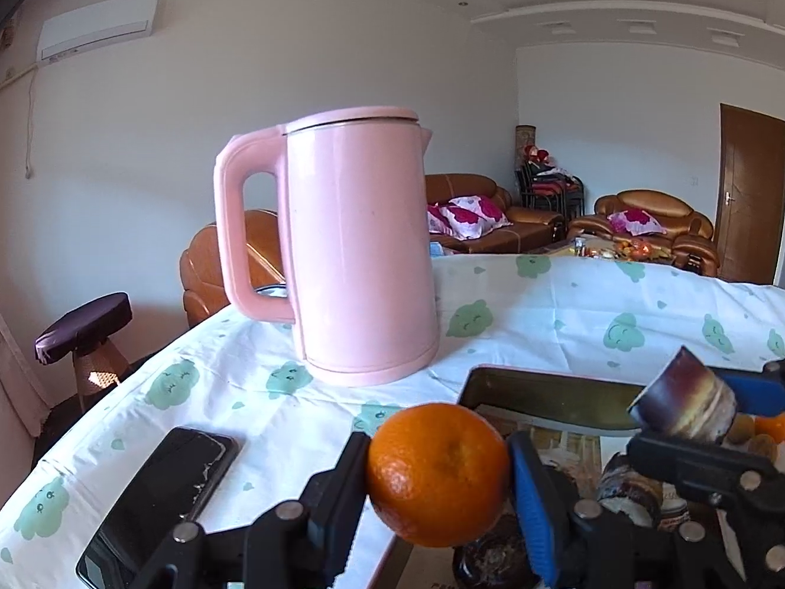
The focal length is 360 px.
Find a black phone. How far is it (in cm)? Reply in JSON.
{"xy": [171, 487], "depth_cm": 18.1}
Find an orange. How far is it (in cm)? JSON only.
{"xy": [437, 463], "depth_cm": 9.5}
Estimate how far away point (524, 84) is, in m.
3.687
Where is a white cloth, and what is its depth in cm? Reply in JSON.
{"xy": [602, 319], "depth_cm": 38.1}
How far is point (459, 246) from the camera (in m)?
2.271
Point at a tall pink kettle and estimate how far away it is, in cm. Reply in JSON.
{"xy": [359, 303], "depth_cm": 28.4}
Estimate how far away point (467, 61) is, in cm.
297.2
